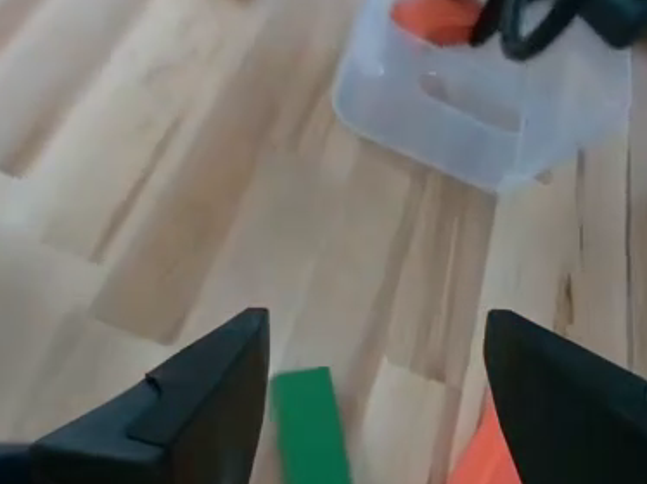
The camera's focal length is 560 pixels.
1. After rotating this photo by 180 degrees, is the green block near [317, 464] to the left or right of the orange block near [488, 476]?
Right.
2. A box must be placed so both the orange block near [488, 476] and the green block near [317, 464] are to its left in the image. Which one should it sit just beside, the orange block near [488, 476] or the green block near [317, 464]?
The orange block.
